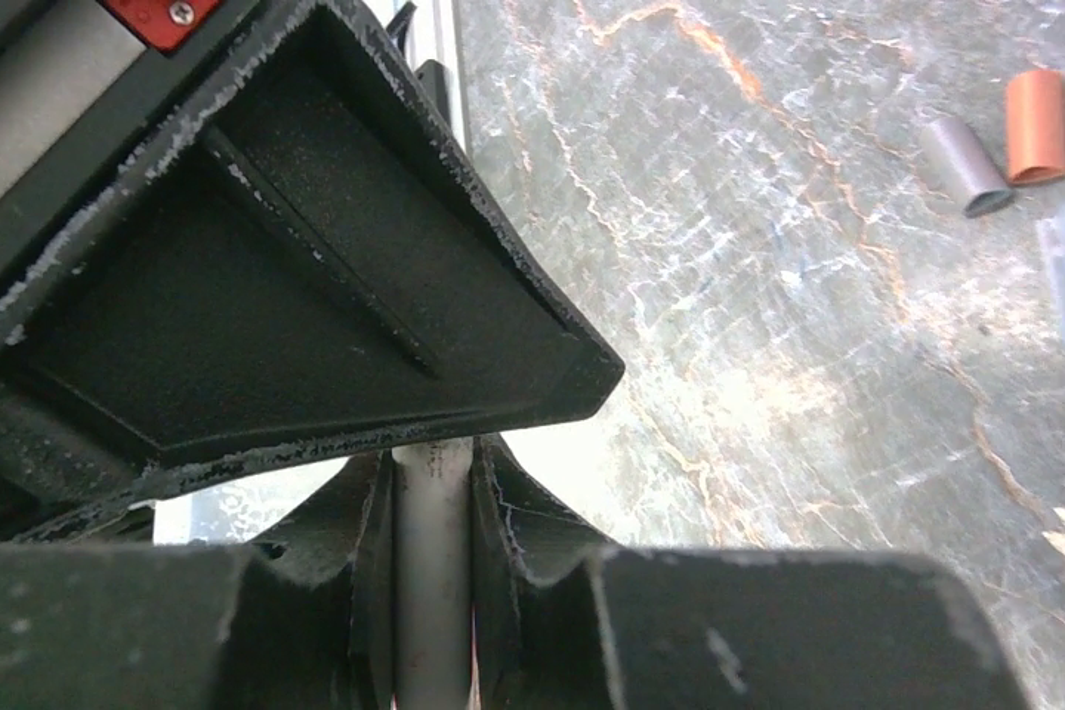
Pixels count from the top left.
How long is the grey cap at (968, 164)? Round it.
0.03 m
how far between the orange cap at (1037, 127) and the white pen barrel at (432, 577)
Round it.
0.21 m
Is it the white pen barrel or the orange cap at (1037, 127) that's farther from the camera?
The orange cap
Depth estimate for the grey cap at (968, 164), please. Round it.
0.19 m
